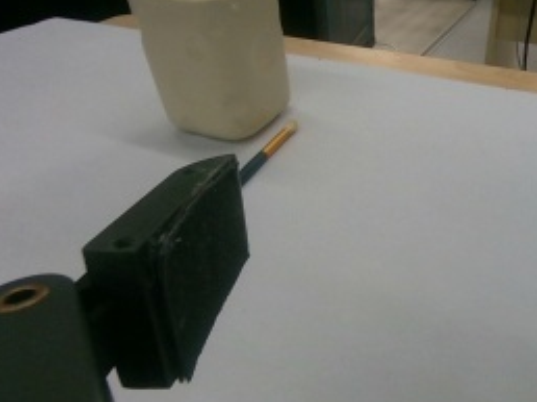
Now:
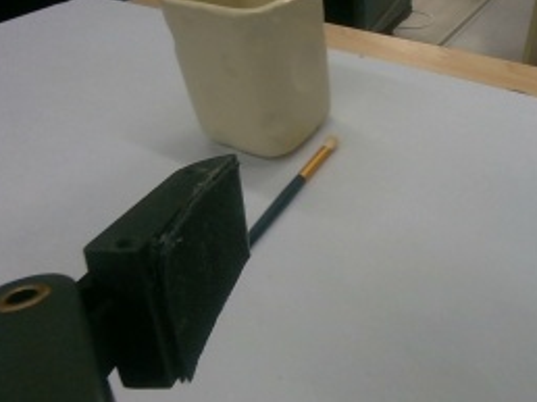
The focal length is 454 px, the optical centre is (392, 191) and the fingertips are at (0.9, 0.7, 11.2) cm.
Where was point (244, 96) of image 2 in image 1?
[207, 79]
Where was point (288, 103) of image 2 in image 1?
[248, 84]
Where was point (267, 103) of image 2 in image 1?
[228, 84]
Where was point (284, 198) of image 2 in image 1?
[247, 173]
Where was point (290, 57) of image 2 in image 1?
[249, 42]
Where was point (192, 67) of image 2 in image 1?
[158, 55]
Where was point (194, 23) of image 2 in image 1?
[159, 11]
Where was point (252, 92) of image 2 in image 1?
[215, 74]
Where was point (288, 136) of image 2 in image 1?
[249, 118]
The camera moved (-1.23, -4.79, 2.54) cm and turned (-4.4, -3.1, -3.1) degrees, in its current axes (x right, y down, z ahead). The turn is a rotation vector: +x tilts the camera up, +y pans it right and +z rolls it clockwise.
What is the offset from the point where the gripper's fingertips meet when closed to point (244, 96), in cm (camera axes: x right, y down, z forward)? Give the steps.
Match in image 1: (207, 79)
Lens distortion: small
Corrected for the turn = (207, 79) rotated by (4.4, 3.1, 3.1) degrees = (238, 35)
Shift in y = 35 - 96 = -61 px
Pixels from centre = 35 - 191 = -156 px
Depth = (focal length * move down - pixels from centre * move ahead) / shift = (454 * (-4.79) - (-156) * 2.54) / (-61) = (-2174.66 - (-396.24)) / (-61) = -1778.42 / (-61) = 29.2 cm
Right of the camera = (x - centre x) * depth / focal length = (244 - 392) * 29.2 / 454 = -9.5 cm
Down from the camera = (y - centre y) * depth / focal length = (96 - 191) * 29.2 / 454 = -6.1 cm
Offset = (right, down, depth) - fingertips = (-9.5, -6.1, 29.2) - (0.9, 0.7, 11.2) = (-10.4, -6.8, 18.0) cm
Between the fingers? no
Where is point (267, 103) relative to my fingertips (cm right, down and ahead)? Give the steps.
Match in image 1: (228, 84)
Lens distortion: small
Corrected for the turn = (228, 84) rotated by (4.4, 3.1, 3.1) degrees = (259, 41)
Shift in y = 41 - 103 = -62 px
Pixels from centre = 41 - 191 = -150 px
Depth = (focal length * move down - pixels from centre * move ahead) / shift = (454 * (-4.79) - (-150) * 2.54) / (-62) = (-2174.66 - (-381)) / (-62) = -1793.66 / (-62) = 28.9 cm
Right of the camera = (x - centre x) * depth / focal length = (267 - 392) * 28.9 / 454 = -8.0 cm
Down from the camera = (y - centre y) * depth / focal length = (103 - 191) * 28.9 / 454 = -5.6 cm
Offset = (right, down, depth) - fingertips = (-8.0, -5.6, 28.9) - (0.9, 0.7, 11.2) = (-8.9, -6.3, 17.7) cm
Between the fingers? no
